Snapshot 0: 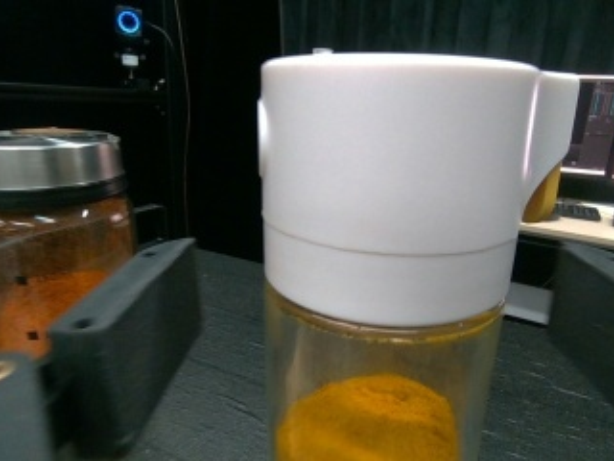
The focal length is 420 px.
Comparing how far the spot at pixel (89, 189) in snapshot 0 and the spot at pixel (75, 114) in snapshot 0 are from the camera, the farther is the spot at pixel (75, 114) in snapshot 0.
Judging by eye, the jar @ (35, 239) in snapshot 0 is 137 millimeters from the camera.
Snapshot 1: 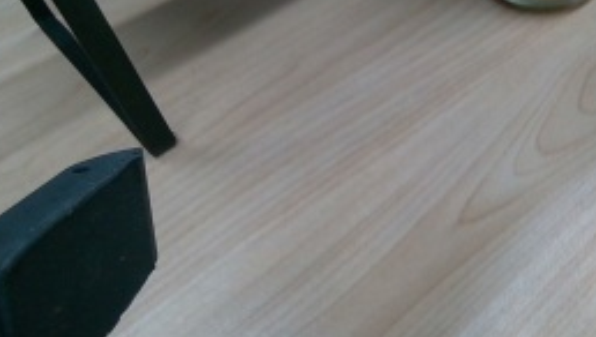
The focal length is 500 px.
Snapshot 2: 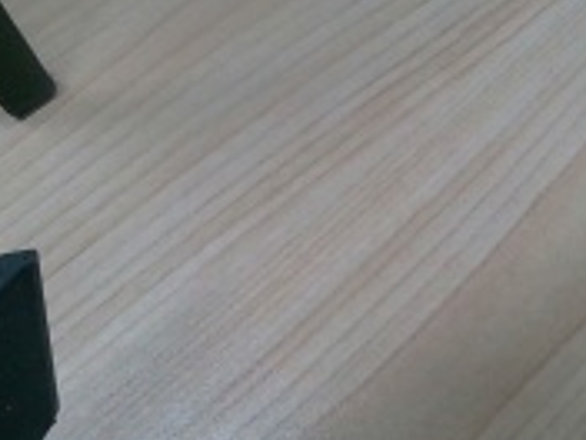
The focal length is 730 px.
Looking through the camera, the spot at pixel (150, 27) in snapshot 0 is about 1088 millimeters away.
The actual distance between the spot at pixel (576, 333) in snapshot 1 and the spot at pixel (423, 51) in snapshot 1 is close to 179 millimeters.
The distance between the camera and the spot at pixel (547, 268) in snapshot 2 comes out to 172 millimeters.
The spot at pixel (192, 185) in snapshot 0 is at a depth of 1265 millimeters.
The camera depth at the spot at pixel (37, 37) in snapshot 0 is 940 millimeters.
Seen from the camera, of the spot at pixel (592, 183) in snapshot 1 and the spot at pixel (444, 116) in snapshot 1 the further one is the spot at pixel (444, 116) in snapshot 1.
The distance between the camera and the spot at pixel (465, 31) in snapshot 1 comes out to 297 millimeters.
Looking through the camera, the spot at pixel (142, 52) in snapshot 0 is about 1115 millimeters away.
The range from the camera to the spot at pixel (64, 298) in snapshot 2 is 202 millimeters.
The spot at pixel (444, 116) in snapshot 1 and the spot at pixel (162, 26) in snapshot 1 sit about 236 millimeters from each other.
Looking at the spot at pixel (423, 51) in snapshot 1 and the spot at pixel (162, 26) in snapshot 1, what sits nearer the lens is the spot at pixel (423, 51) in snapshot 1.
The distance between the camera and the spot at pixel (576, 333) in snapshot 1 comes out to 167 millimeters.
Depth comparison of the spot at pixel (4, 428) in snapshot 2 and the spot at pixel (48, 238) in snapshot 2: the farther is the spot at pixel (48, 238) in snapshot 2.
